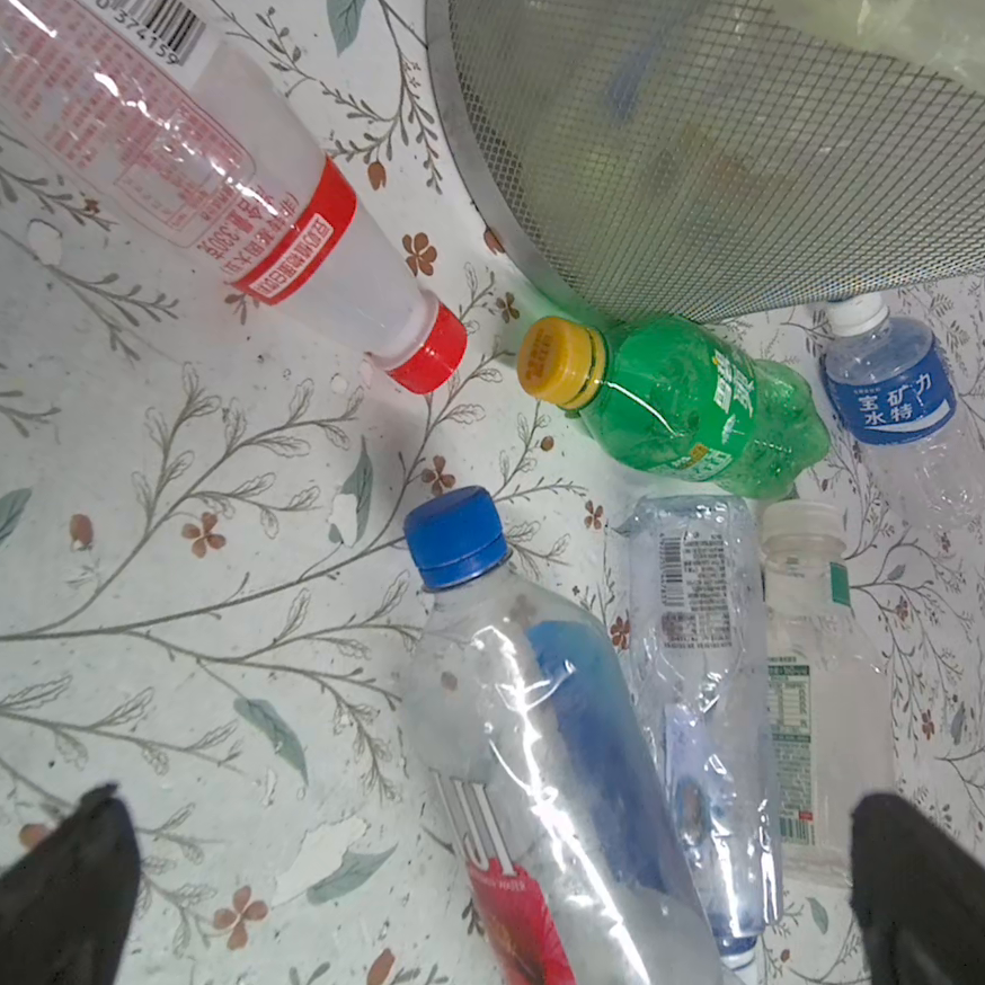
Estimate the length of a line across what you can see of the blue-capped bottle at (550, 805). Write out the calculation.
Physical span: about 6.7 cm
Endpoints: (452, 846), (654, 763)
Span in the image = sqrt((654 - 452)^2 + (846 - 763)^2) = 218 px
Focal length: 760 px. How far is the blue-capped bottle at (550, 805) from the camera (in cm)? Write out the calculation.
Depth = focal length * physical span / span in the image = 760 * 6.7 / 218 = 23.4 cm
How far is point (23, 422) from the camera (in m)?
0.20
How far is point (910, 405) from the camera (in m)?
0.44
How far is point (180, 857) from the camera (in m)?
0.21
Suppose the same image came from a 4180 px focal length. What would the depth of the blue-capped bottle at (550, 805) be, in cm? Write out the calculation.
Depth = focal length * physical span / span in the image = 4180 * 6.7 / 218 = 128.5 cm
